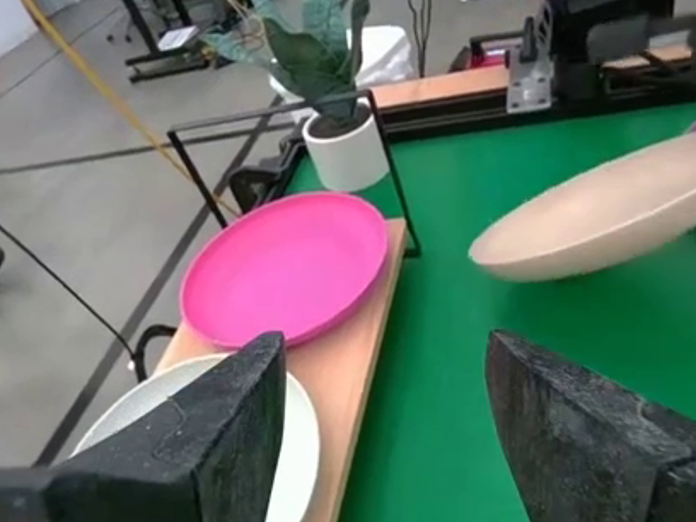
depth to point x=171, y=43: 4.11 m
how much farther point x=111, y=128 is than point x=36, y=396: 1.63 m
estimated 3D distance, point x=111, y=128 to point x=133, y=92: 0.54 m
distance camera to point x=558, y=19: 0.59 m
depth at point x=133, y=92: 3.89 m
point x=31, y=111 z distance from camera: 4.29 m
